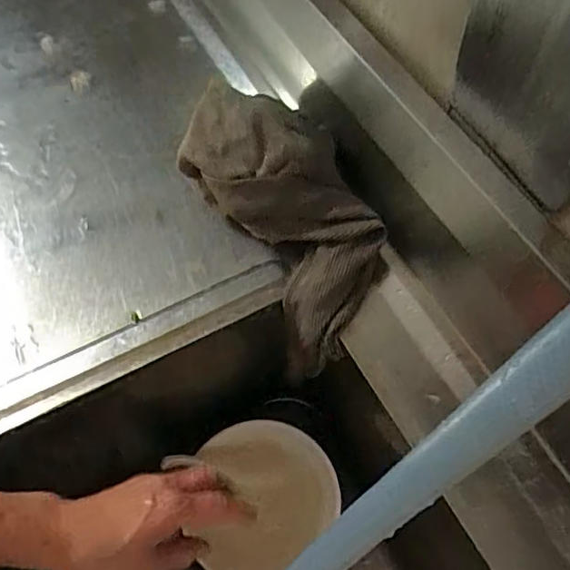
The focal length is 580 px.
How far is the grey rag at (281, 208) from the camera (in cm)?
46.4
